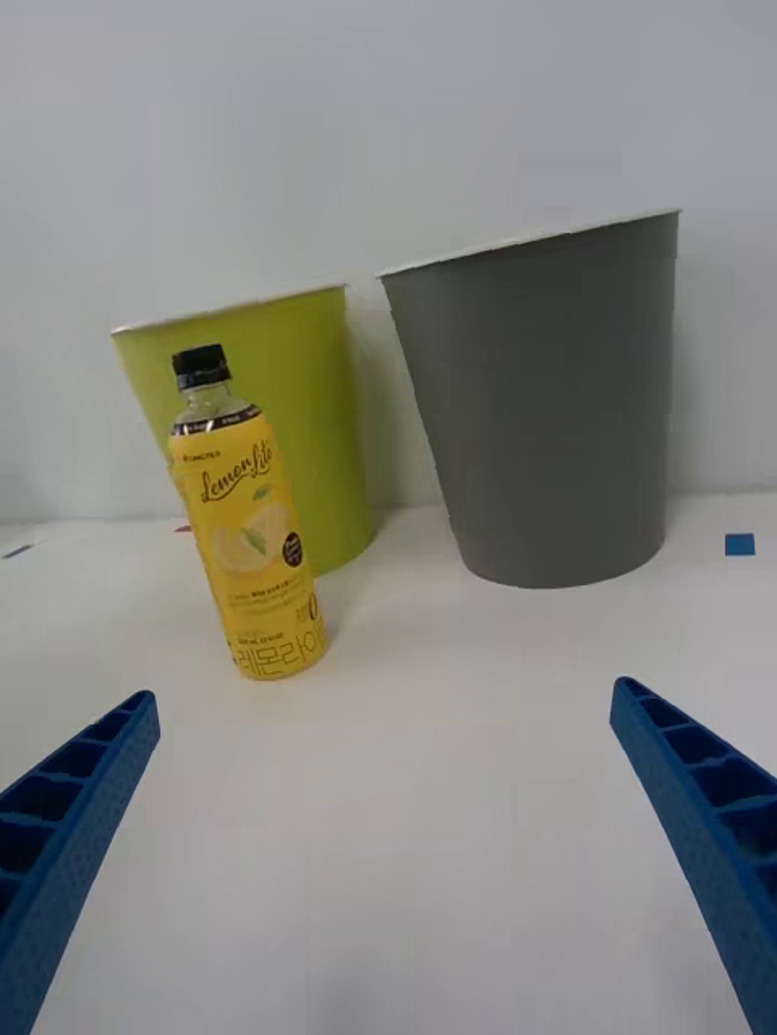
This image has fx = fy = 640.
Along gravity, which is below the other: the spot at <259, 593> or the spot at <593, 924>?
Of the spot at <259, 593> and the spot at <593, 924>, the spot at <593, 924> is lower.
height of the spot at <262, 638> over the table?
Relative to the table, the height of the spot at <262, 638> is 34 millimeters.
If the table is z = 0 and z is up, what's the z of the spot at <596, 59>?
Measured up from the table, the spot at <596, 59> is at 345 millimeters.
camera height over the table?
The lens's height over the table is 219 millimeters.
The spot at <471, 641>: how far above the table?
Relative to the table, the height of the spot at <471, 641> is 0 millimeters.
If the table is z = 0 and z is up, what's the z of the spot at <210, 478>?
Relative to the table, the height of the spot at <210, 478> is 140 millimeters.
